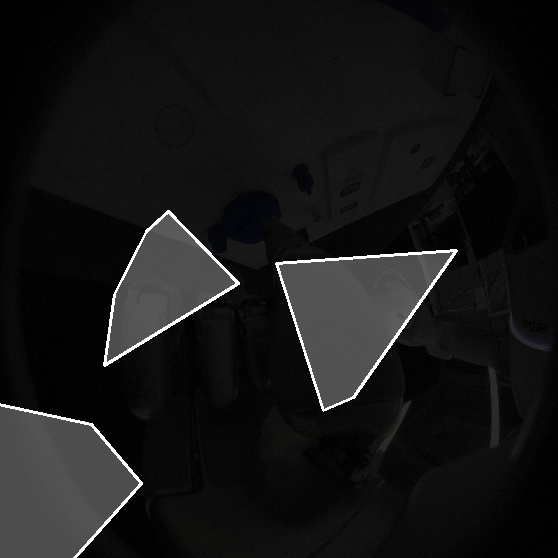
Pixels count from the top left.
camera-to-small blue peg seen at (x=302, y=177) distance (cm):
11.9
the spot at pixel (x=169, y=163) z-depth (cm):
7.8
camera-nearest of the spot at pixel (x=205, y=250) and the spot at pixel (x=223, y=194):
spot at pixel (x=223, y=194)
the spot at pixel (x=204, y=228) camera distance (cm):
15.2
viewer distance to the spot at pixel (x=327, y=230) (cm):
25.8
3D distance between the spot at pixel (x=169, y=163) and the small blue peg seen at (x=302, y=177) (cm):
10.2
